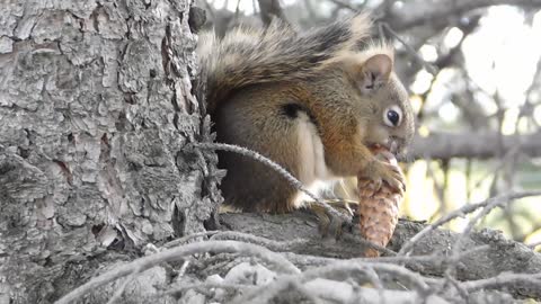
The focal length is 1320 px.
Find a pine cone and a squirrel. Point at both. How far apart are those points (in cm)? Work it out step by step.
Pine cone: at (378, 208), depth ≈ 87.1 cm
Squirrel: at (303, 108), depth ≈ 98.9 cm
Gap across the image ≈ 8.4 cm
Depth gap = 98.9 - 87.1 = 11.8 cm
Total distance = √(gap across the image² + depth gap²) = √(8.4² + 11.8²) = 14.5 cm
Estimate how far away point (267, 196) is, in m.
0.94
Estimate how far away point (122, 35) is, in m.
0.79
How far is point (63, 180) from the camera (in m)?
0.77
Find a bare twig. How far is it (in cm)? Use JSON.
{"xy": [277, 170], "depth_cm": 77.6}
